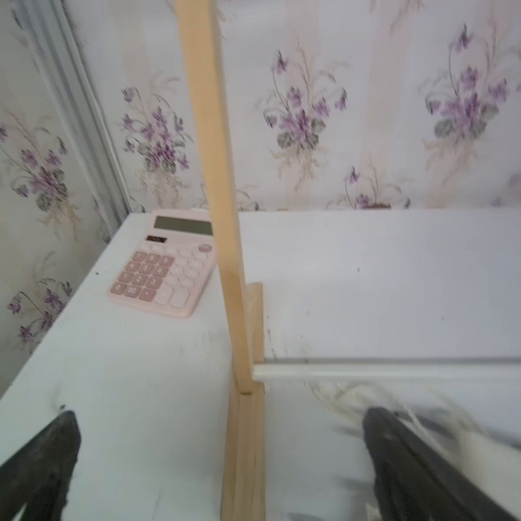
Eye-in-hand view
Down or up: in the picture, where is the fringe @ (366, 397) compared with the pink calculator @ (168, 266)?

Down.

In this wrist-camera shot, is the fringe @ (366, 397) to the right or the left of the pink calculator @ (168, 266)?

Right.

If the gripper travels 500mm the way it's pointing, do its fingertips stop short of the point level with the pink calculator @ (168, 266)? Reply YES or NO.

NO.

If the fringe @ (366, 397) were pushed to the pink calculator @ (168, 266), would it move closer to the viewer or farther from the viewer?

Farther.

